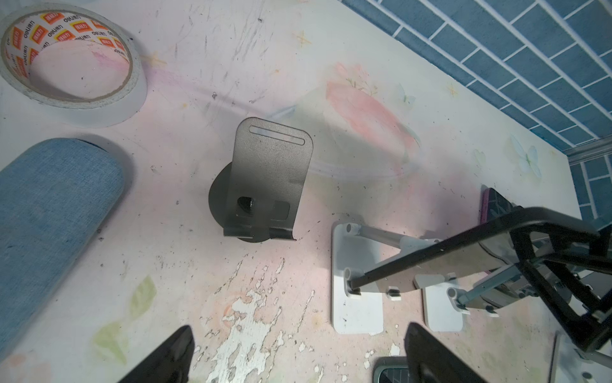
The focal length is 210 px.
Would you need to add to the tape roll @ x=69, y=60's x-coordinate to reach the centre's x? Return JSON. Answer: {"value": "yes"}
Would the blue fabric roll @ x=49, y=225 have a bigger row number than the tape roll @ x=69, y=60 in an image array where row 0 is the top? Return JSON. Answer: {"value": "yes"}
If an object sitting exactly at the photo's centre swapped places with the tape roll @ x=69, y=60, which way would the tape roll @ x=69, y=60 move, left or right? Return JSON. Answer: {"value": "right"}
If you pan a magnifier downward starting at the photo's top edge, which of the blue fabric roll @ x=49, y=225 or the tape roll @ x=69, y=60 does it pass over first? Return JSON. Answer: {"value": "the tape roll"}
